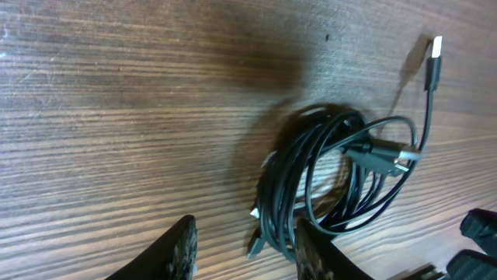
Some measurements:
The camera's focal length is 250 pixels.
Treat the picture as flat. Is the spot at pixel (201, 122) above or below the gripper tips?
above
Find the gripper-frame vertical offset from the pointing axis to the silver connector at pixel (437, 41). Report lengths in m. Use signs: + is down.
-0.058
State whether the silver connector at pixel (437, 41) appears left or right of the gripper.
right
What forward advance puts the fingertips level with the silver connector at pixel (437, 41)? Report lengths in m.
0.113
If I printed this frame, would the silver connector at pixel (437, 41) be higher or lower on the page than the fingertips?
higher
